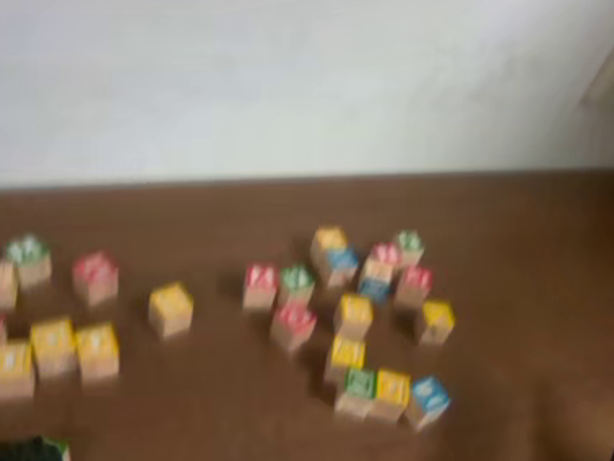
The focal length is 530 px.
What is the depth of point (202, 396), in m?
0.46
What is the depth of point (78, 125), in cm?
56.3
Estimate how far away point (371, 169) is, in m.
0.78
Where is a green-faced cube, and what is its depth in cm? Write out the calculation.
Location: (356, 395)
Edge pixels: (351, 416), (363, 369)
Size in the image = √((363 − 351)² + (416 − 369)²) = 49 px
Actual size ≈ 4.5 cm
Distance from the camera = focal length × actual size / size in the image = 530 × 4.5 / 49 = 48.7 cm
